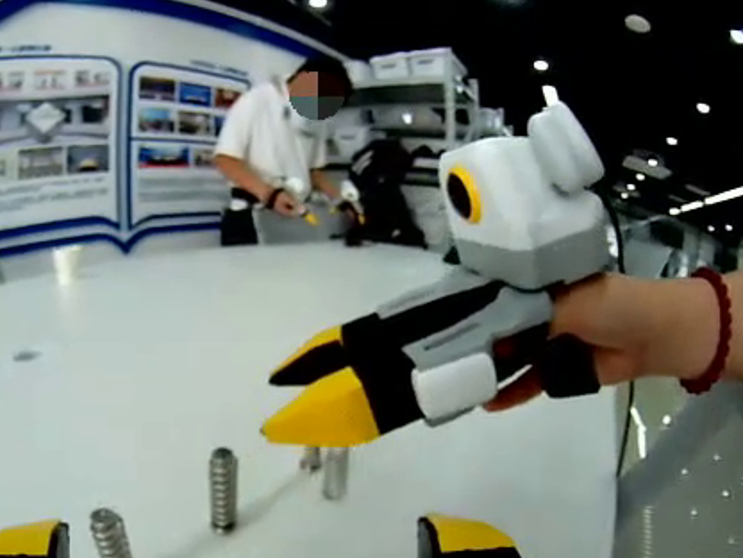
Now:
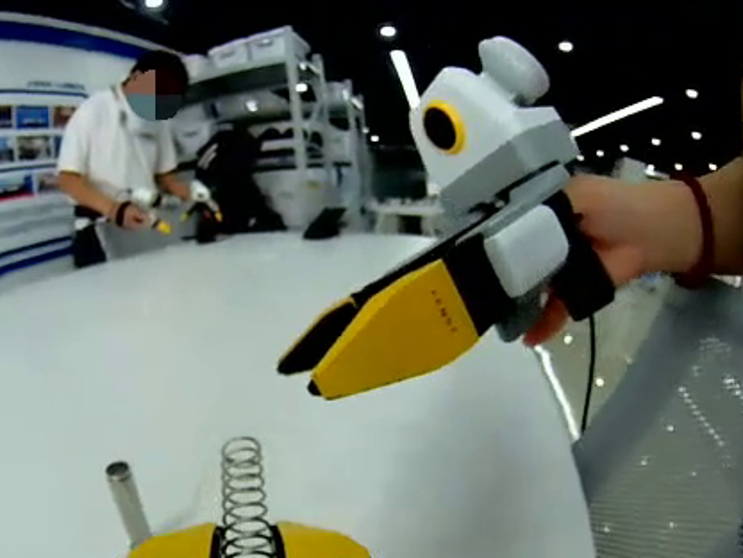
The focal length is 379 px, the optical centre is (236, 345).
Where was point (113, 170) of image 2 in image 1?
[271, 160]
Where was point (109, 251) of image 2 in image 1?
[262, 236]
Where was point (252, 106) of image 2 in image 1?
[408, 118]
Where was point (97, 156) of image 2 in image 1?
[257, 146]
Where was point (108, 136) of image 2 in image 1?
[269, 129]
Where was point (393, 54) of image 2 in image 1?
[545, 89]
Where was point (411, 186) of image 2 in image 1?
hidden
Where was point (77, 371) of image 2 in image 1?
[244, 334]
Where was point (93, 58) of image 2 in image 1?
[256, 46]
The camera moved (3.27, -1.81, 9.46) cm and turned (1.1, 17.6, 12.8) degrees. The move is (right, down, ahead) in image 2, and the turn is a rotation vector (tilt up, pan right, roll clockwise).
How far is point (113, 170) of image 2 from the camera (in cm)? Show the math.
In image 1: (271, 160)
Lens distortion: too large to triangulate
Depth ≈ 125.9 cm
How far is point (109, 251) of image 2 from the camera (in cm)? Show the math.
In image 1: (262, 236)
Lens distortion: too large to triangulate
Depth ≈ 133.8 cm
